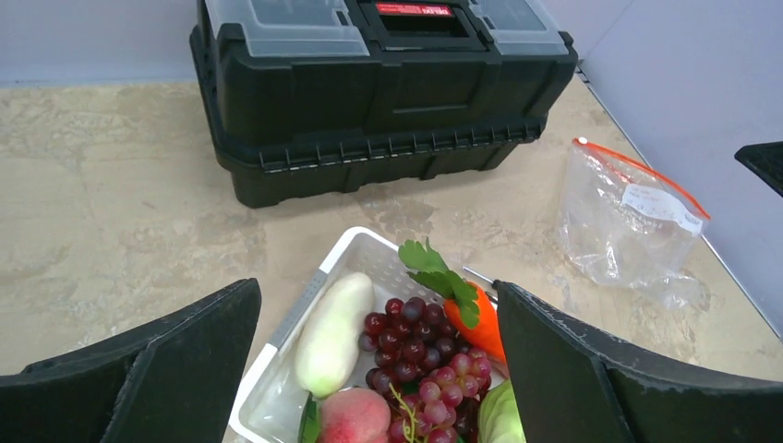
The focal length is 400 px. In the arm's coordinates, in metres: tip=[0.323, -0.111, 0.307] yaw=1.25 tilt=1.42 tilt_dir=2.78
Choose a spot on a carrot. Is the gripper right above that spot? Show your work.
Carrot: pixel (482, 336)
Spot straight below the gripper: (312, 399)
Offset right in the image: about 0.147 m
Offset up in the image: about 0.056 m
Image right, in the arm's axes = (cos(yaw), sin(yaw)) = (cos(1.25), sin(1.25)) = (0.315, 0.949)
Image up, in the arm's axes = (-sin(yaw), cos(yaw)) = (-0.949, 0.315)
Move = offset right * image right + offset up * image up = 0.147 * (0.315, 0.949) + 0.056 * (-0.949, 0.315) = (-0.007, 0.157) m
Target = tip + move = (0.323, -0.111) + (-0.007, 0.157) = (0.316, 0.046) m
Length of the move = sqrt((-0.007)^2 + 0.157^2) = 0.157 m
Lined up (within 0.02 m)? 0.157 >= 0.02, so no
